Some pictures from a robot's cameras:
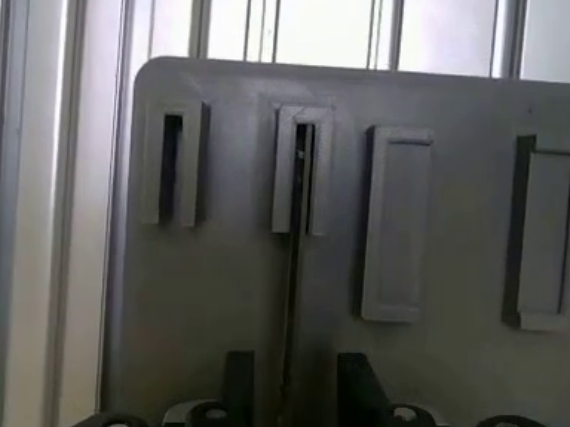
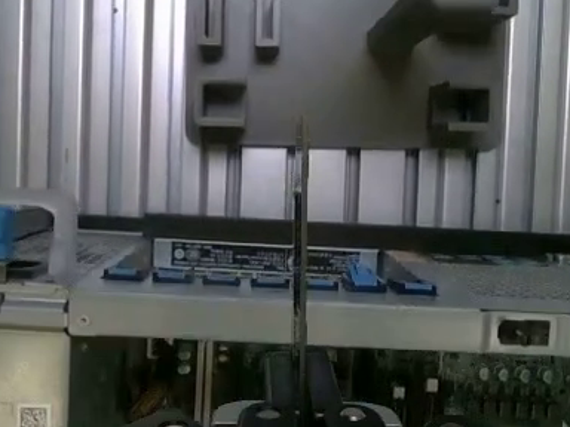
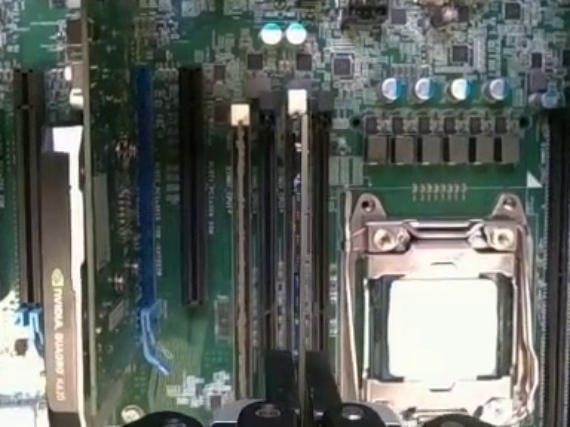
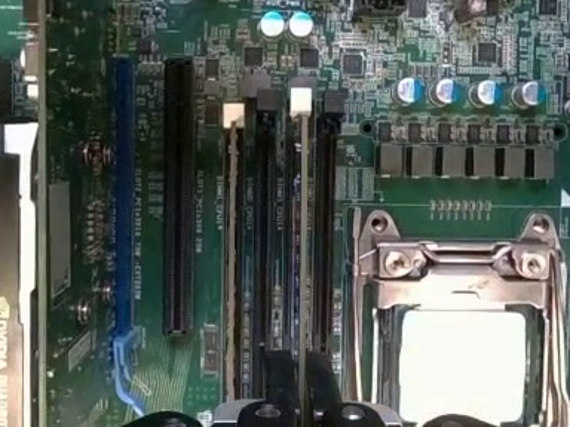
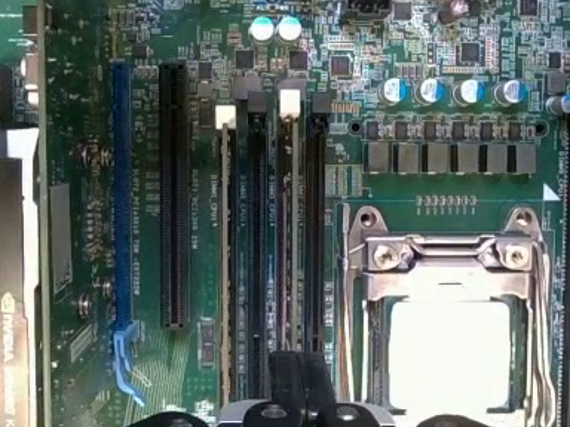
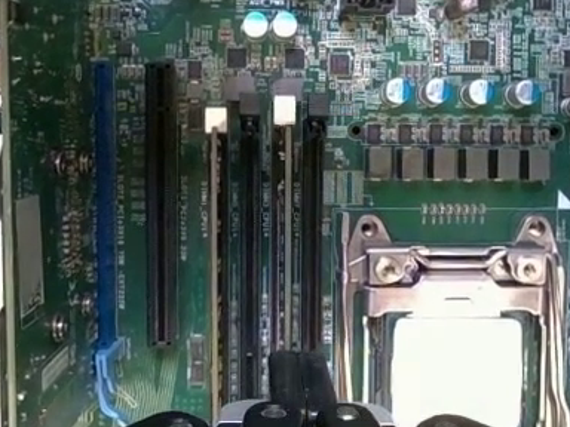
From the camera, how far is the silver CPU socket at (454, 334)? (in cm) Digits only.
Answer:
19.4
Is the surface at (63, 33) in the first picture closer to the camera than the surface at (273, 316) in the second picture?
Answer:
yes
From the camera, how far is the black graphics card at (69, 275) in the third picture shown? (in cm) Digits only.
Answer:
15.5
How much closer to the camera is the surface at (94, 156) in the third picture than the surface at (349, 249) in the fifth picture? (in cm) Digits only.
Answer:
5.2
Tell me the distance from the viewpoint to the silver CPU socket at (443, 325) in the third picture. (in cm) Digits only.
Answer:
23.1
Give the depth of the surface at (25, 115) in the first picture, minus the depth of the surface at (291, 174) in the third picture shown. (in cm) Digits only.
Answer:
-4.0
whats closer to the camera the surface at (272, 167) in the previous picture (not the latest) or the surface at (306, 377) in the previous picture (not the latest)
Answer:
surface at (306, 377) in the previous picture (not the latest)
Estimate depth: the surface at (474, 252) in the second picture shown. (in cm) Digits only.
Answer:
38.1
